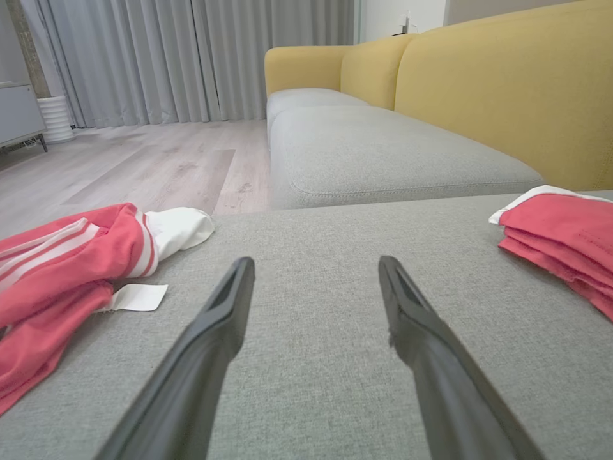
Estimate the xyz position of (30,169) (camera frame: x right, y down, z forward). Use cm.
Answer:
(-177.6, -39.0, 200.9)

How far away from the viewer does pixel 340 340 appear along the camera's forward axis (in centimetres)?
19.7

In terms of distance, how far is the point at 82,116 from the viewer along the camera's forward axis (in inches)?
130.15

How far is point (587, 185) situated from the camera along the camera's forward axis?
0.598 m

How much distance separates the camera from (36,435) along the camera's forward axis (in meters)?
0.154

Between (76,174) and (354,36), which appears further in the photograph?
(354,36)

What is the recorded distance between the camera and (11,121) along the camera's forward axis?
6.807 feet

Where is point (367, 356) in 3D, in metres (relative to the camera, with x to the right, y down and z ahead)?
(0.037, 0.077, 0.186)

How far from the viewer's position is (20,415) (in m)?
0.163

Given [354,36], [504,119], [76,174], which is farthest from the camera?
[354,36]

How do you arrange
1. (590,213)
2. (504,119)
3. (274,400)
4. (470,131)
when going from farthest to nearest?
(470,131), (504,119), (590,213), (274,400)

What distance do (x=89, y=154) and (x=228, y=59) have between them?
1714 millimetres

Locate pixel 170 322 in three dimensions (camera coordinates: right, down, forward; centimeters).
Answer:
(-9.5, 6.5, 21.8)

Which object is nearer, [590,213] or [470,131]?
[590,213]

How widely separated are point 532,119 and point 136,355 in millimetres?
886

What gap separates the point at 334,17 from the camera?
321.5cm

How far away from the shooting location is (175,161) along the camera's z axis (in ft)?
6.755

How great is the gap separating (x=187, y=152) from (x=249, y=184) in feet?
2.990

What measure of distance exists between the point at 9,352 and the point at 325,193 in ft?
1.537

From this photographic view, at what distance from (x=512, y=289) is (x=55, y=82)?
4.092m

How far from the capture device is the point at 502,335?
19.2cm

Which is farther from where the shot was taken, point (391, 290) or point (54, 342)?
point (54, 342)

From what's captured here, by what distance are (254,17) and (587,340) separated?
3716mm
